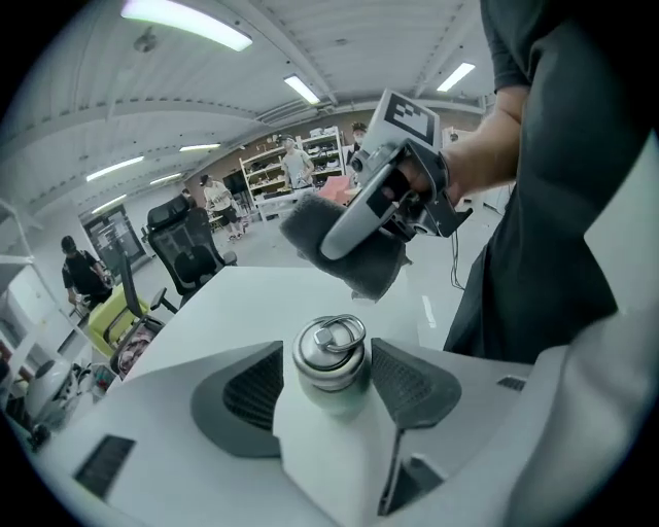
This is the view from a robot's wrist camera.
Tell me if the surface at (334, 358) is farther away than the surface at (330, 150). no
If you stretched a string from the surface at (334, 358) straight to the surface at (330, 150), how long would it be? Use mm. 4307 millimeters
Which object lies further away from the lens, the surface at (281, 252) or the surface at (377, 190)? the surface at (281, 252)
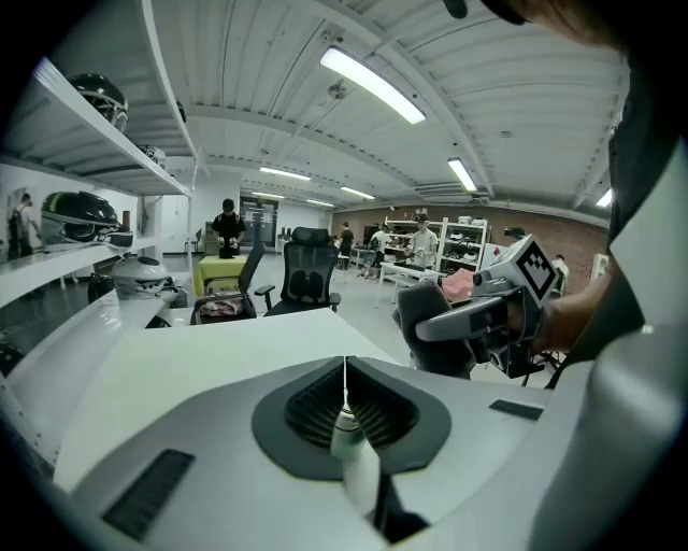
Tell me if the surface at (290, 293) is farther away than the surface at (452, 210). no
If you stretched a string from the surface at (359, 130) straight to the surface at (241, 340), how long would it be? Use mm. 3229 millimeters
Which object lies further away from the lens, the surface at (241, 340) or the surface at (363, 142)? the surface at (363, 142)
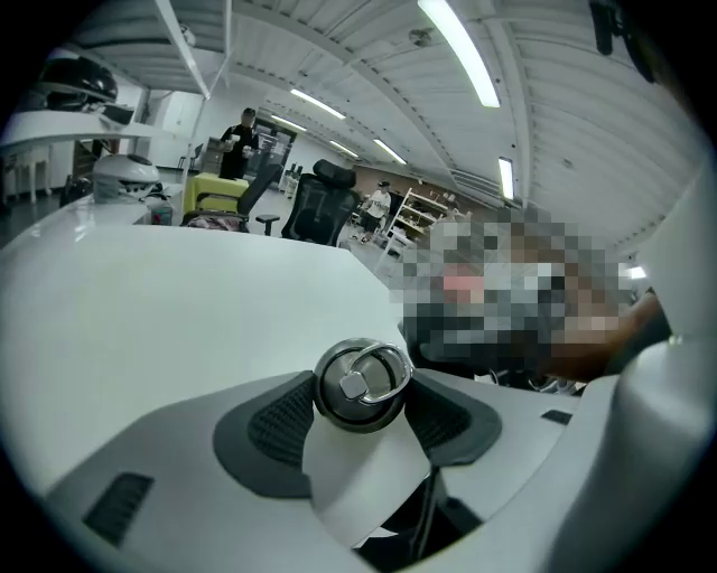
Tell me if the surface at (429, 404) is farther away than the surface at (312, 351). no
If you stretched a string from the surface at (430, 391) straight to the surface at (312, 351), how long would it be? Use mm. 184 millimeters
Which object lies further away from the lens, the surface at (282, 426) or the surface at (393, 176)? the surface at (393, 176)
